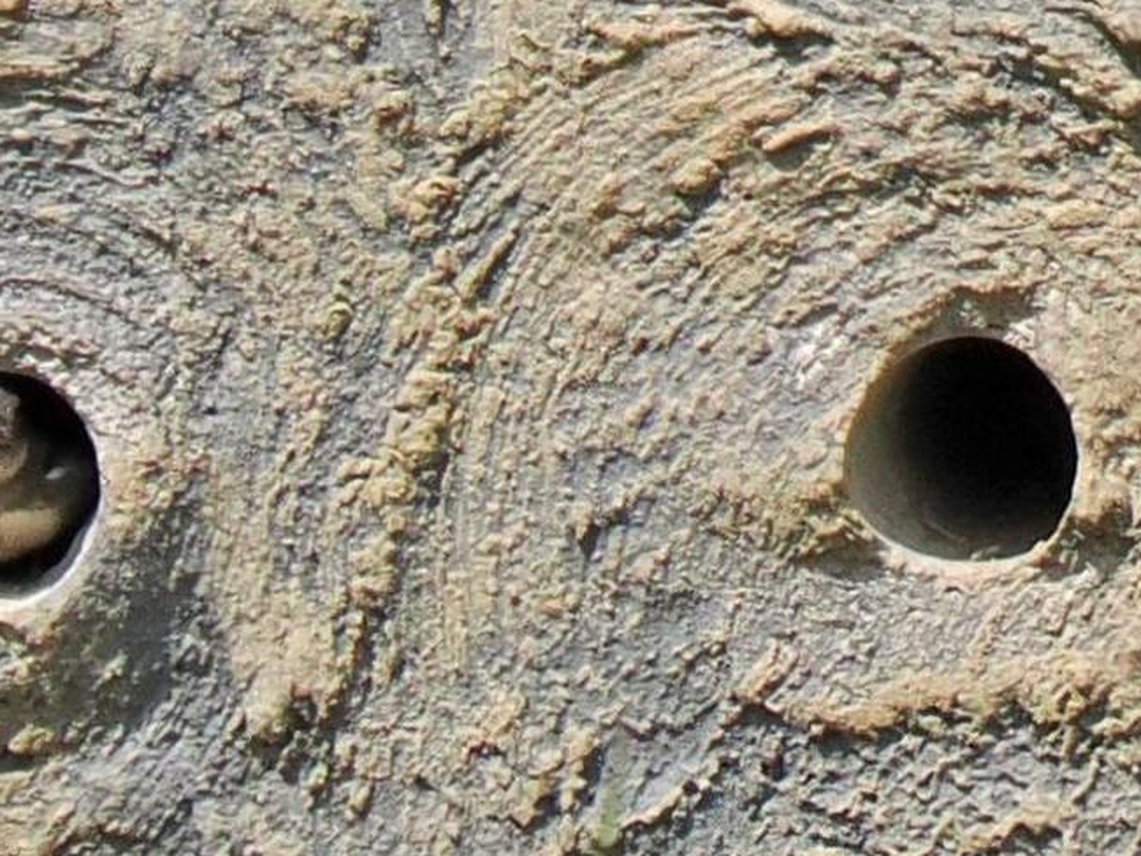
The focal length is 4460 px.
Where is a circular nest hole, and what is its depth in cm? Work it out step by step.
Pixel: (964, 452)
Endpoints: (848, 450), (1075, 452)
Span in the image = √((1075 - 848)² + (452 - 450)²) = 227 px
Actual span ≈ 5.4 cm
Depth = focal length × actual span / span in the image = 4460 × 5.4 / 227 = 106.1 cm
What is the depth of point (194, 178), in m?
1.036
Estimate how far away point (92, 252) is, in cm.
104.1
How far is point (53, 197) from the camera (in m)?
1.041
